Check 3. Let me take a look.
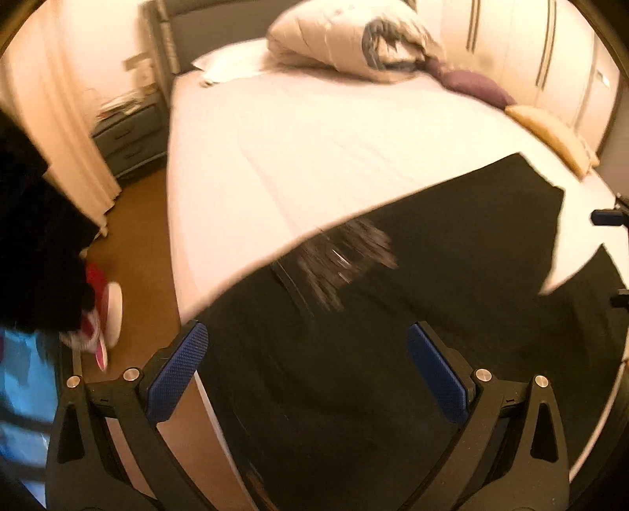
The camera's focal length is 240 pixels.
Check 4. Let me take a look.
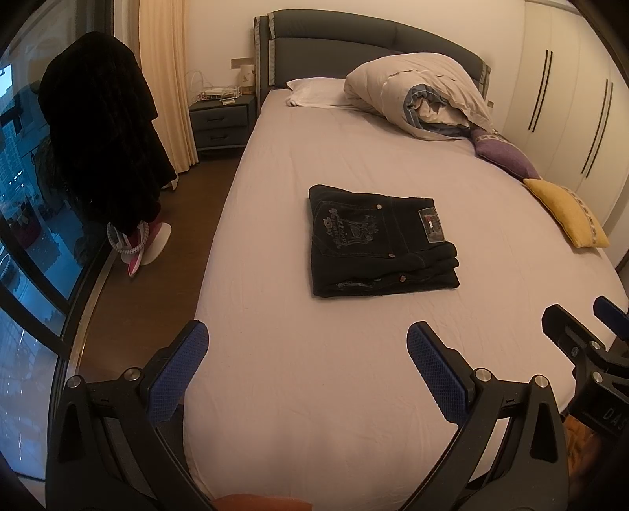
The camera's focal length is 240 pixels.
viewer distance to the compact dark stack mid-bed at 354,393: 26.4 cm
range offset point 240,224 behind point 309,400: 20.5 cm
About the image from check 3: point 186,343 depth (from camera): 8.8 cm
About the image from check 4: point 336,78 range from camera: 137.4 cm
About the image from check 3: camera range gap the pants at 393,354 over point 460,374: 13.5 cm
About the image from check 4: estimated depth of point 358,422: 23.9 cm
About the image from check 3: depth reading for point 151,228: 93.9 cm
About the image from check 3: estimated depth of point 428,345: 8.7 cm
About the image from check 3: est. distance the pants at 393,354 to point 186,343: 17.8 cm
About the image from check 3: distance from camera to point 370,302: 22.8 cm
